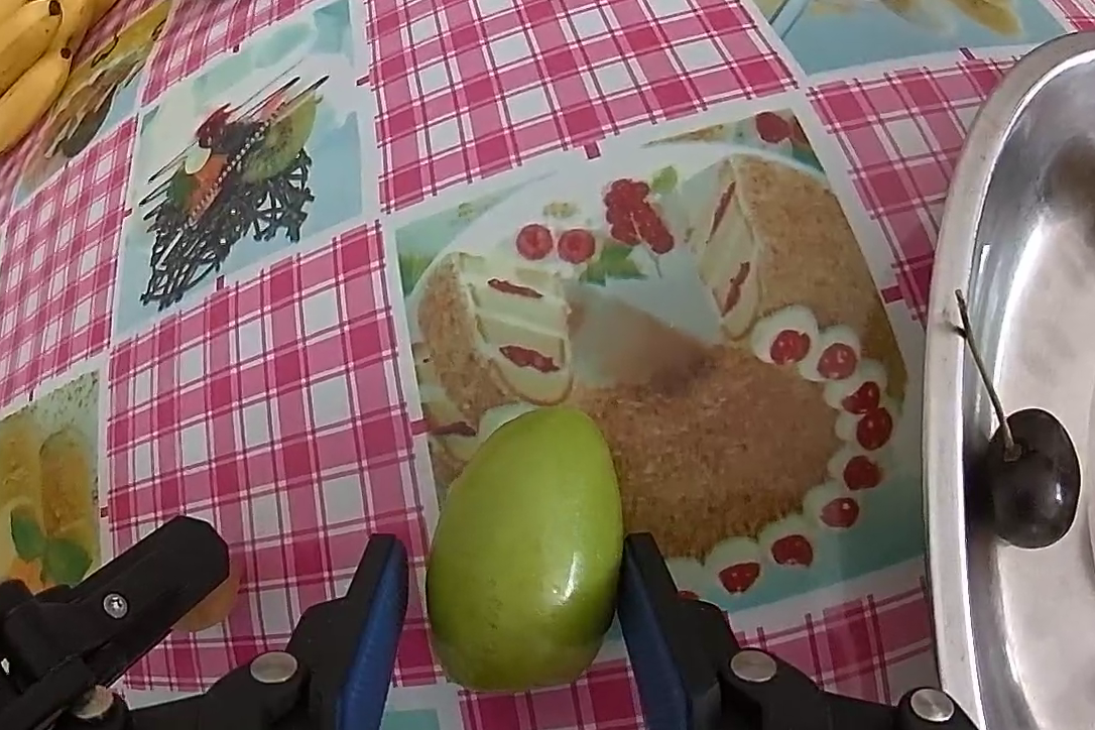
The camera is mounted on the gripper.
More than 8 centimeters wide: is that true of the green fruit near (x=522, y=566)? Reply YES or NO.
NO.
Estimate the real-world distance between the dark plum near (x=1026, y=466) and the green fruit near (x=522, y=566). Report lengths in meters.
Close to 0.099 meters.
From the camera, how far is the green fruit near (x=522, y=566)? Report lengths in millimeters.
Estimated at 103 millimeters.
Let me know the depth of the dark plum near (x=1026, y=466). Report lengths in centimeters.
That's 8.6 centimeters.
